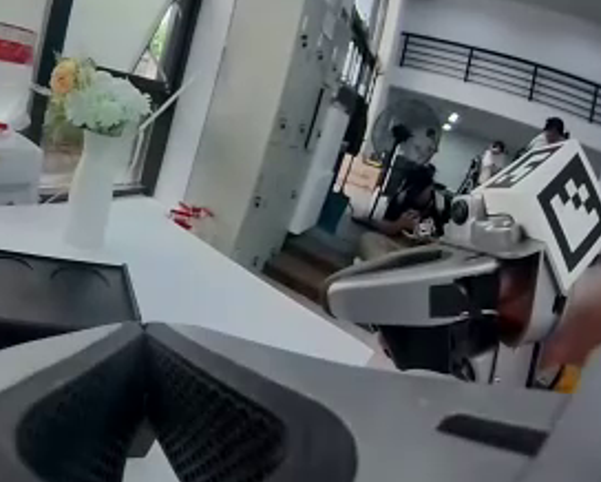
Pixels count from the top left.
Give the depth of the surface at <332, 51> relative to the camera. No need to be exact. I'd say 83 in.
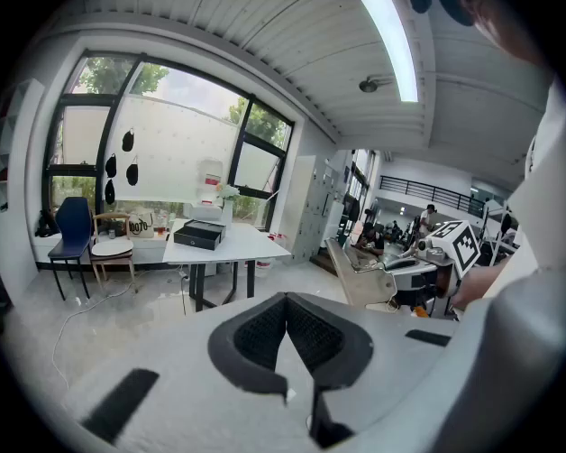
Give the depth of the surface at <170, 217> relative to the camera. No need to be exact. I'd say 63 in.
